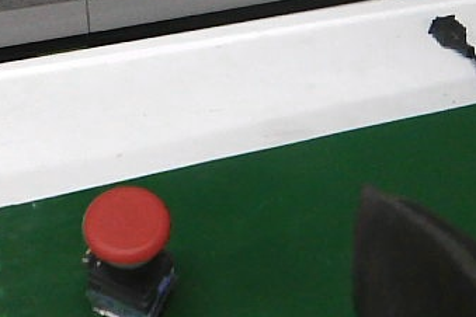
Q1. Work out how far left or right the red button at <127, 222> is from the claw. (Unit: centimeters)
A1. left: 0.7

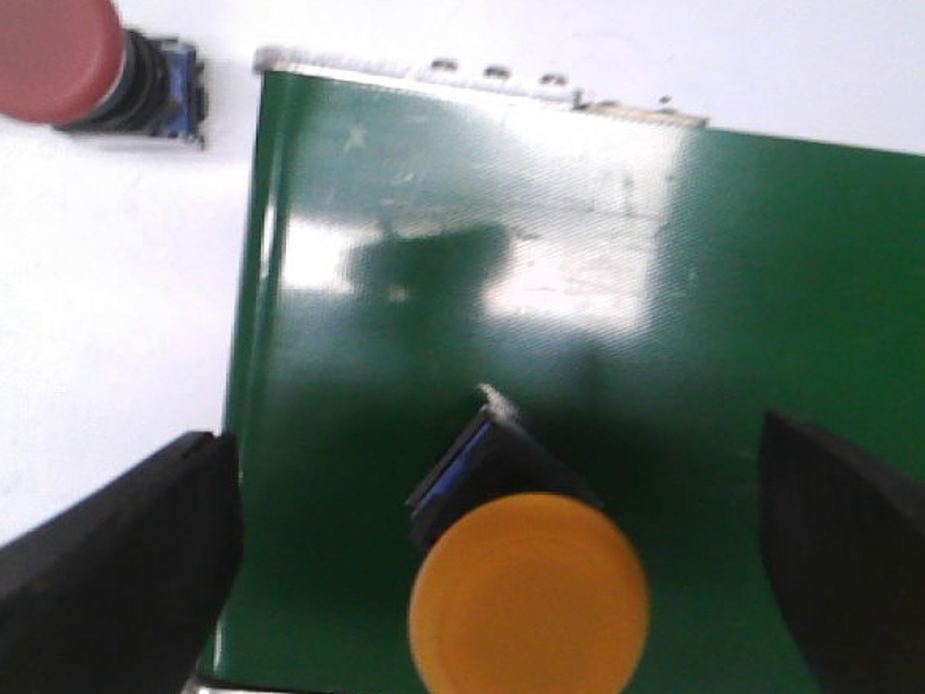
Q2. Work out how far left or right the yellow button at <530, 595> is from the claw. (Unit: centimeters)
A2. right: 0.5

